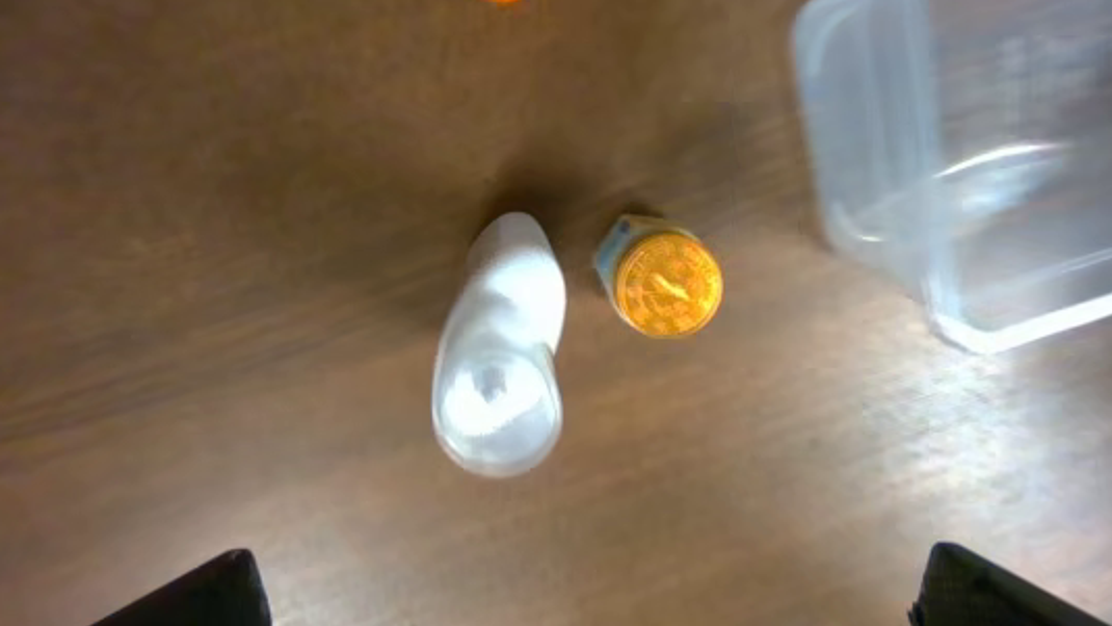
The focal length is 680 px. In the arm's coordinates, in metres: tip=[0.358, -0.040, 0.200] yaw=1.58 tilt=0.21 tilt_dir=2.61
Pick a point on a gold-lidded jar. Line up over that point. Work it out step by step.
Gold-lidded jar: pixel (659, 281)
Spot straight below the gripper: (562, 397)
Offset right in the picture ~ 0.039 m
Offset up in the picture ~ 0.014 m
Picture right, in the arm's axes = (cos(yaw), sin(yaw)) = (cos(1.58), sin(1.58)) = (-0.009, 1.000)
Picture up, in the arm's axes = (-sin(yaw), cos(yaw)) = (-1.000, -0.009)
Move = offset right * picture right + offset up * picture up = 0.039 * (-0.009, 1.000) + 0.014 * (-1.000, -0.009) = (-0.014, 0.039) m
Goal = tip + move = (0.358, -0.040) + (-0.014, 0.039) = (0.344, -0.001) m
Distance to move = sqrt((-0.014)**2 + 0.039**2) = 0.041 m
Lined up to begin with (within 0.02 m)? 0.041 >= 0.02, so no
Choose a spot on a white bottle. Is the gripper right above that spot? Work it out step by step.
White bottle: pixel (499, 348)
Spot straight below the gripper: (562, 397)
Offset right in the picture ~ -0.015 m
Offset up in the picture ~ 0.012 m
Picture right, in the arm's axes = (cos(yaw), sin(yaw)) = (cos(1.58), sin(1.58)) = (-0.009, 1.000)
Picture up, in the arm's axes = (-sin(yaw), cos(yaw)) = (-1.000, -0.009)
Move = offset right * picture right + offset up * picture up = -0.015 * (-0.009, 1.000) + 0.012 * (-1.000, -0.009) = (-0.012, -0.015) m
Goal = tip + move = (0.358, -0.040) + (-0.012, -0.015) = (0.346, -0.055) m
Distance to move = sqrt((-0.012)**2 + (-0.015)**2) = 0.019 m
Lined up (within 0.02 m)? 0.019 < 0.02, so yes
